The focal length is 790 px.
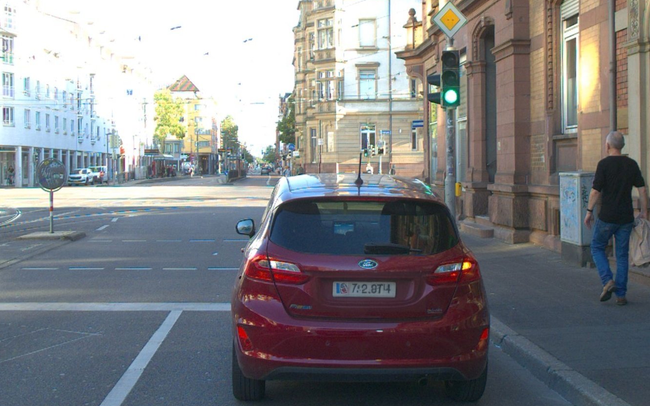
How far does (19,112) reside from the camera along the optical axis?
225 feet

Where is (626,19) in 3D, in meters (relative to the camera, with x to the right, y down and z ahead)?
(4.02, -2.34, 10.46)

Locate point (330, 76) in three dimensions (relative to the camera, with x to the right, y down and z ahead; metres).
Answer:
(0.44, -9.54, 62.52)

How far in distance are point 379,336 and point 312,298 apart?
17.4 inches

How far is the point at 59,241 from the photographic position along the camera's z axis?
51.9 feet

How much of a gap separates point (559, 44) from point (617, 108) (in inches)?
110

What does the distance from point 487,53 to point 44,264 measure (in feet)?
32.7

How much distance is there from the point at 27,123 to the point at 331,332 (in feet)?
233

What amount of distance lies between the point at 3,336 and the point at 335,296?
13.5 feet

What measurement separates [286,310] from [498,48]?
37.9 ft

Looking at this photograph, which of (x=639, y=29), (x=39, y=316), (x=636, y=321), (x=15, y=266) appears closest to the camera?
(x=636, y=321)

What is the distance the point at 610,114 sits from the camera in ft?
36.2

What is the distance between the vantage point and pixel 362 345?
4.57m

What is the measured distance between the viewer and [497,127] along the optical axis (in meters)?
17.2

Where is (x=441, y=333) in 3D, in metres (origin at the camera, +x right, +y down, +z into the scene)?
(0.68, 0.72, 4.64)

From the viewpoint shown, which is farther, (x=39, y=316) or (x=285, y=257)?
(x=39, y=316)

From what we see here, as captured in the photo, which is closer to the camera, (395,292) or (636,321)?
(395,292)

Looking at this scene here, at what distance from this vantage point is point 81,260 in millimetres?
13056

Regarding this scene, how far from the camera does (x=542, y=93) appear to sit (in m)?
13.8

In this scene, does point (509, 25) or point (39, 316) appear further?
point (509, 25)

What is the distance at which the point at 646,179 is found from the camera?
818cm

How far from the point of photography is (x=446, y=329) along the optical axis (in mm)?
4661

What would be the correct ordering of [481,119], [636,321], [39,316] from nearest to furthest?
[636,321], [39,316], [481,119]
